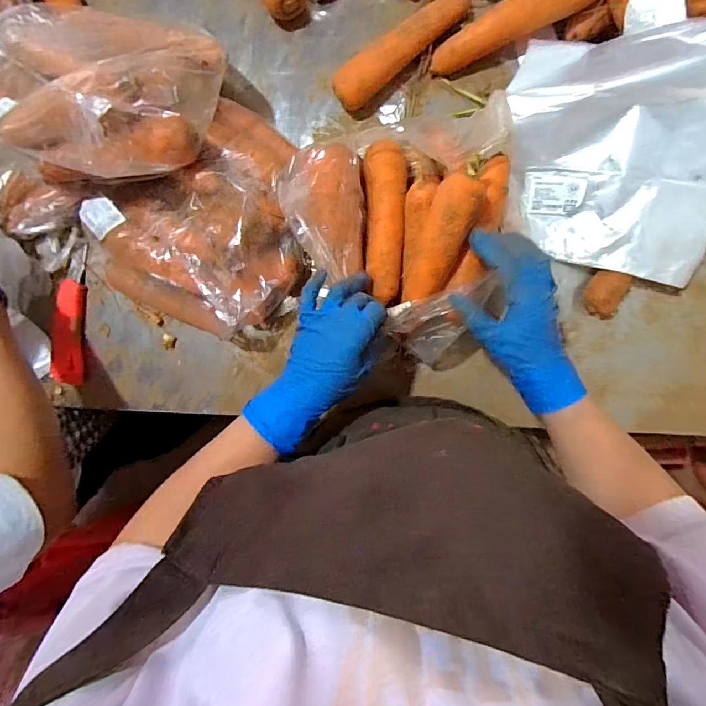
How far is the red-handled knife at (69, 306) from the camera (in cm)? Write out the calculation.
Edges: (76, 250), (75, 386)
Physical size parallel to the image plane ≈ 18.1 cm
Size in pixels = √((76 - 75)² + (386 - 250)²) = 136 px
Focal length ≈ 420 px
Depth = focal length · physical size / size in pixels = 420 · 18.1 / 136 = 55.9 cm
